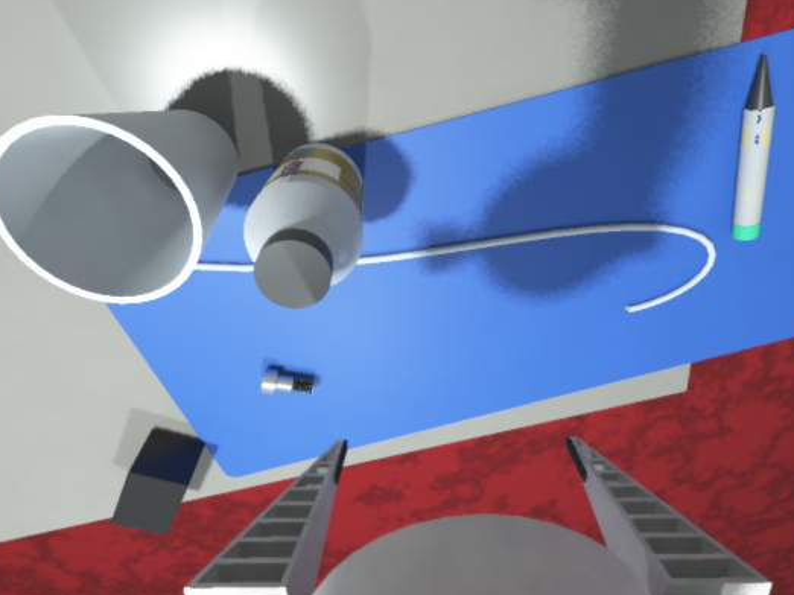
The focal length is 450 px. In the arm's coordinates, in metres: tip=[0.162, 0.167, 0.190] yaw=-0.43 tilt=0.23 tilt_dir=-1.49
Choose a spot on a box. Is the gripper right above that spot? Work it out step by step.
Box: at (157, 483)
Where the gripper would land: (417, 270)
Gap right in the image ~ -0.203 m
Gap up in the image ~ -0.142 m
Image right, in the arm's axes = (cos(yaw), sin(yaw)) = (cos(-0.43), sin(-0.43)) = (0.909, -0.417)
Image up, in the arm's axes = (-sin(yaw), cos(yaw)) = (0.417, 0.909)
Move = gap right * image right + gap up * image up = -0.203 * (0.909, -0.417) + (-0.142) * (0.417, 0.909) = (-0.244, -0.044) m
Goal = tip + move = (0.162, 0.167) + (-0.244, -0.044) = (-0.082, 0.123) m
Distance to move = sqrt((-0.244)**2 + (-0.044)**2) = 0.248 m
Lined up (within 0.02 m)? 0.248 >= 0.02, so no
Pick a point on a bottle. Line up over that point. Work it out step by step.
Bottle: at (306, 225)
Where the gripper would land: (417, 270)
Gap right in the image ~ -0.055 m
Gap up in the image ~ 0.076 m
Image right, in the arm's axes = (cos(yaw), sin(yaw)) = (cos(-0.43), sin(-0.43)) = (0.909, -0.417)
Image up, in the arm's axes = (-sin(yaw), cos(yaw)) = (0.417, 0.909)
Move = gap right * image right + gap up * image up = -0.055 * (0.909, -0.417) + 0.076 * (0.417, 0.909) = (-0.018, 0.092) m
Goal = tip + move = (0.162, 0.167) + (-0.018, 0.092) = (0.144, 0.259) m
Distance to move = sqrt((-0.018)**2 + 0.092**2) = 0.094 m
Lined up to begin with (within 0.02 m)? 0.094 >= 0.02, so no
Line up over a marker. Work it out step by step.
Marker: at (753, 157)
Where the gripper would land: (417, 270)
Gap right in the image ~ 0.221 m
Gap up in the image ~ 0.074 m
Image right, in the arm's axes = (cos(yaw), sin(yaw)) = (cos(-0.43), sin(-0.43)) = (0.909, -0.417)
Image up, in the arm's axes = (-sin(yaw), cos(yaw)) = (0.417, 0.909)
Move = gap right * image right + gap up * image up = 0.221 * (0.909, -0.417) + 0.074 * (0.417, 0.909) = (0.232, -0.025) m
Goal = tip + move = (0.162, 0.167) + (0.232, -0.025) = (0.394, 0.142) m
Distance to move = sqrt(0.232**2 + (-0.025)**2) = 0.233 m
Lined up to begin with (within 0.02 m)? 0.233 >= 0.02, so no
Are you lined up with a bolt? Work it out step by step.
Bolt: at (283, 382)
Where the gripper would land: (417, 270)
Gap right in the image ~ -0.106 m
Gap up in the image ~ -0.081 m
Image right, in the arm's axes = (cos(yaw), sin(yaw)) = (cos(-0.43), sin(-0.43)) = (0.909, -0.417)
Image up, in the arm's axes = (-sin(yaw), cos(yaw)) = (0.417, 0.909)
Move = gap right * image right + gap up * image up = -0.106 * (0.909, -0.417) + (-0.081) * (0.417, 0.909) = (-0.130, -0.029) m
Goal = tip + move = (0.162, 0.167) + (-0.130, -0.029) = (0.032, 0.138) m
Distance to move = sqrt((-0.130)**2 + (-0.029)**2) = 0.133 m
Lined up (within 0.02 m)? 0.133 >= 0.02, so no
